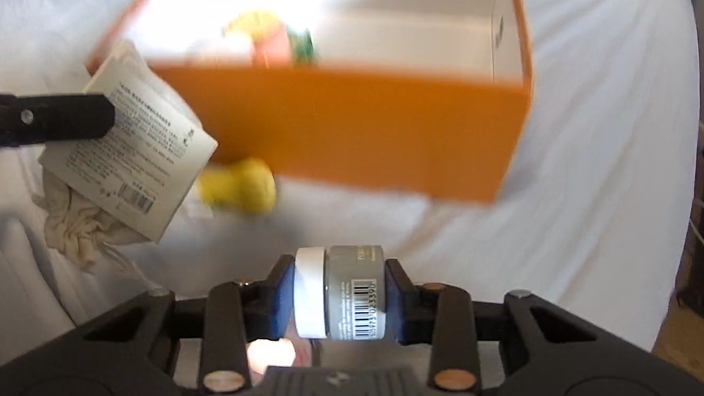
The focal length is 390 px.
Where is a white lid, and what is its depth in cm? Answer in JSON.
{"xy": [310, 323], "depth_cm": 12.0}
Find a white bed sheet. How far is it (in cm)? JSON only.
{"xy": [585, 228], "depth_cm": 24.5}
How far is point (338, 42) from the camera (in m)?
0.375
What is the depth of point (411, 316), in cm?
9.0
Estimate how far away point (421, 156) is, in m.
0.239
